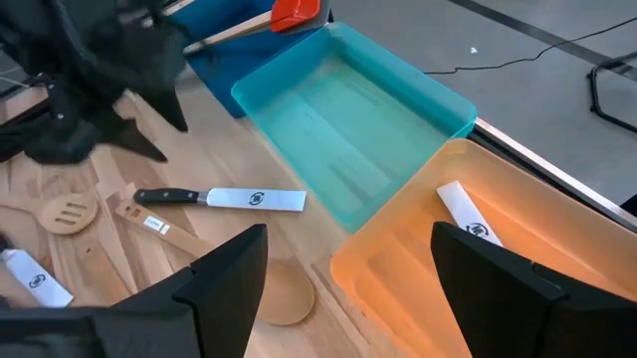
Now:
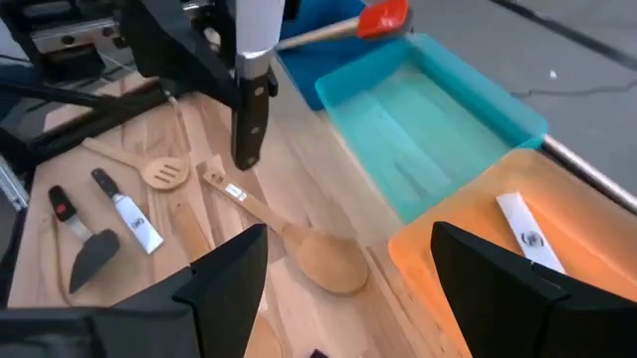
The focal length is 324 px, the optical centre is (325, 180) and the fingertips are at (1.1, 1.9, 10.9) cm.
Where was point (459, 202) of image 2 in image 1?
[403, 201]
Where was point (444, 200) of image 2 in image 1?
[389, 200]
